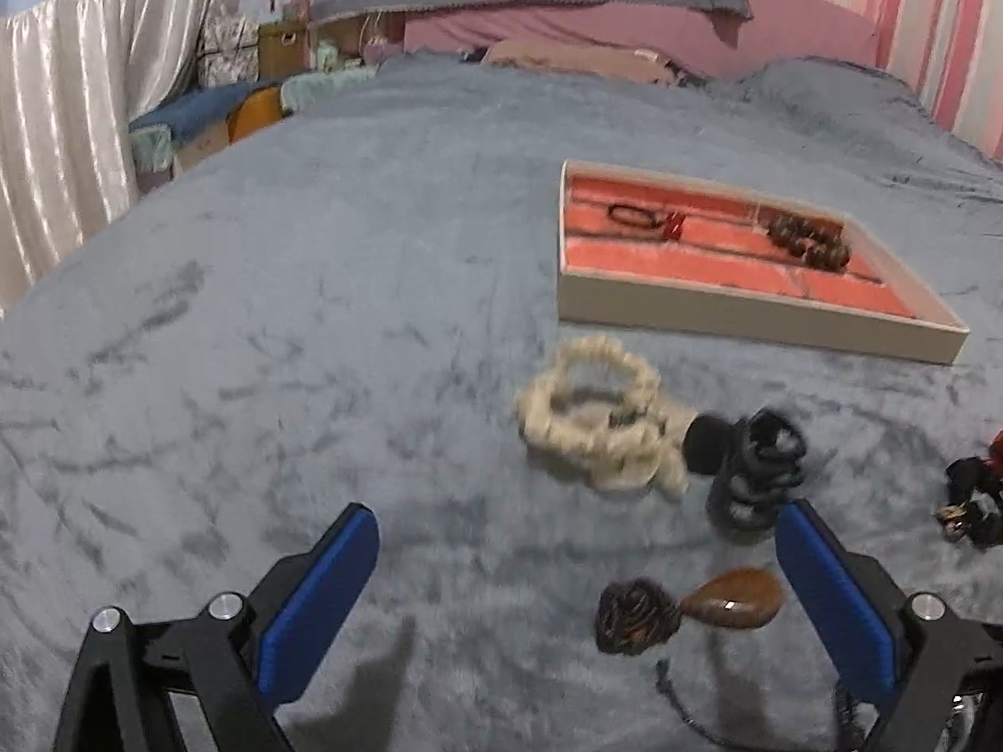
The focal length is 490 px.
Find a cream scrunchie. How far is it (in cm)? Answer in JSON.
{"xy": [623, 443], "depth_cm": 19.6}
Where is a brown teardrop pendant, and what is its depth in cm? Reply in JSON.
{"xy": [742, 597], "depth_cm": 16.1}
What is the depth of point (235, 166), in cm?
49.8
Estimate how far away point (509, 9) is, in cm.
152.2
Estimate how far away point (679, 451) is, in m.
0.211
